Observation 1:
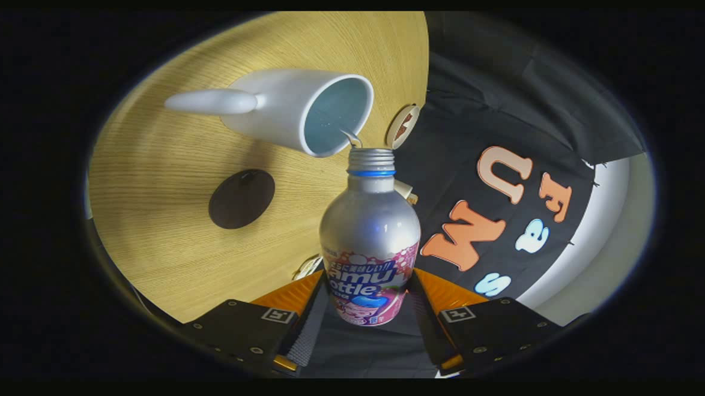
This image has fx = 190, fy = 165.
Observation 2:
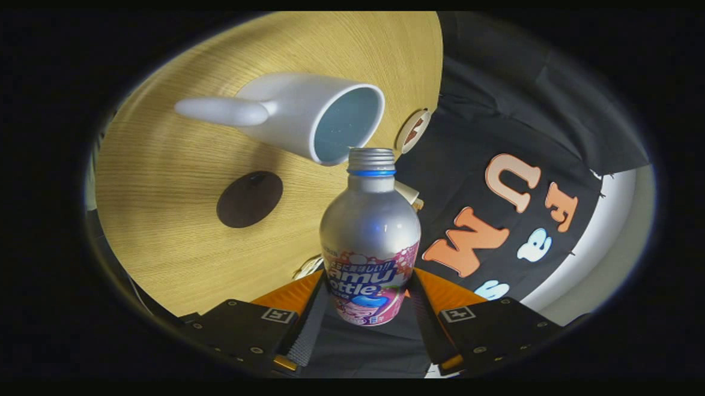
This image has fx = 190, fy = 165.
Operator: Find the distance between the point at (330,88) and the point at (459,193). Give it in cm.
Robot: 67.5 cm
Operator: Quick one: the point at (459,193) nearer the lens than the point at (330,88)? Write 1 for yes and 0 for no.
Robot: 0
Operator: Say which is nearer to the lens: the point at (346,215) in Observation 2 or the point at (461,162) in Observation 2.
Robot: The point at (346,215) in Observation 2
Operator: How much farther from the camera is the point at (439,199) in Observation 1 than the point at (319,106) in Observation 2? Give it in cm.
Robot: 56.6 cm
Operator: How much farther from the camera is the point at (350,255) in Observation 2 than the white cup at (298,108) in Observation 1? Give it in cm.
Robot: 2.1 cm
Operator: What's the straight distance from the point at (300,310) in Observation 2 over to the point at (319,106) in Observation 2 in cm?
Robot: 12.3 cm
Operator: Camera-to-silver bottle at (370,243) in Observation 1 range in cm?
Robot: 9.8 cm
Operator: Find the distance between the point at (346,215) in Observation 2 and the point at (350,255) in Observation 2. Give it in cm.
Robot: 2.6 cm
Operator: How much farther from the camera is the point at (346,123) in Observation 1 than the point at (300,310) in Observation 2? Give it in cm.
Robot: 6.1 cm
